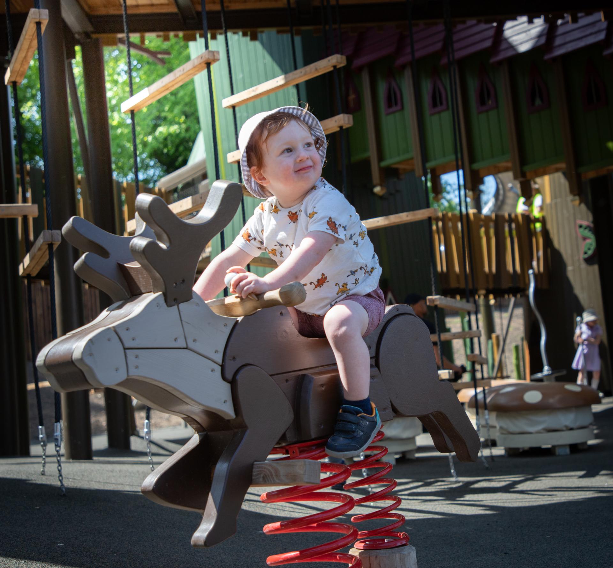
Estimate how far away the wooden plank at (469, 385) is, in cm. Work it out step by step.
Endpoints: (452, 385), (492, 380)
True span: about 32.3 cm
Span in the image = sqrt((492 - 452)^2 + (385 - 380)^2) = 40 px
Focal length: about 660 px
Distance = focal length * true span / span in the image = 660 * 32.3 / 40 = 532.9 cm
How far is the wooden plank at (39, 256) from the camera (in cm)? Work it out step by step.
Endpoints: (56, 229), (23, 277)
True span: about 33.6 cm
Span in the image = sqrt((56 - 23)^2 + (277 - 229)^2) = 58 px
Distance = focal length * true span / span in the image = 660 * 33.6 / 58 = 382.3 cm
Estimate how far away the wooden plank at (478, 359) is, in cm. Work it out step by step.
Endpoints: (466, 355), (487, 362)
True span: about 17.2 cm
Span in the image = sqrt((487 - 466)^2 + (362 - 355)^2) = 22 px
Distance = focal length * true span / span in the image = 660 * 17.2 / 22 = 516.0 cm
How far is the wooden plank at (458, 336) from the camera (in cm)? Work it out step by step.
Endpoints: (430, 338), (481, 332)
True span: about 38.7 cm
Span in the image = sqrt((481 - 430)^2 + (338 - 332)^2) = 51 px
Distance = focal length * true span / span in the image = 660 * 38.7 / 51 = 500.8 cm
